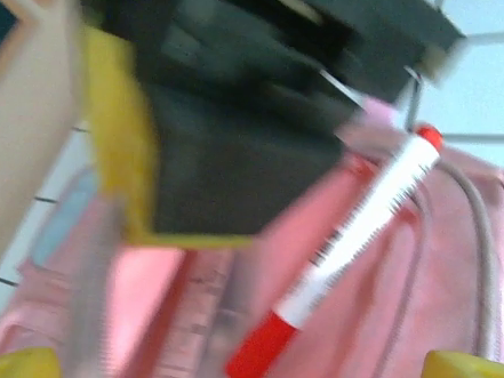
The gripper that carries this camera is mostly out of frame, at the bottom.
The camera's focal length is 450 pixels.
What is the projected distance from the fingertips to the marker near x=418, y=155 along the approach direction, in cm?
11.4 centimetres

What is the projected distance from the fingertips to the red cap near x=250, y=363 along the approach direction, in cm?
8.7 centimetres

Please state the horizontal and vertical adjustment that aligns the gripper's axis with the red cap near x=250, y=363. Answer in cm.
0.7 centimetres to the right; 8.5 centimetres down

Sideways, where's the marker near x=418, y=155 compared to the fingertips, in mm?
78 millimetres to the right

